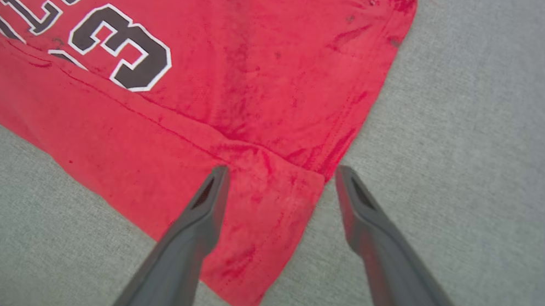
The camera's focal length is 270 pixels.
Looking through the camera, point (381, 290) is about 6.7 cm away.
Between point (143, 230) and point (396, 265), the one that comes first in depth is point (396, 265).
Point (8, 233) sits 17.7 cm from the camera.
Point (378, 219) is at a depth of 7.9 cm.
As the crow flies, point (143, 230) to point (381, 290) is 14.9 cm.
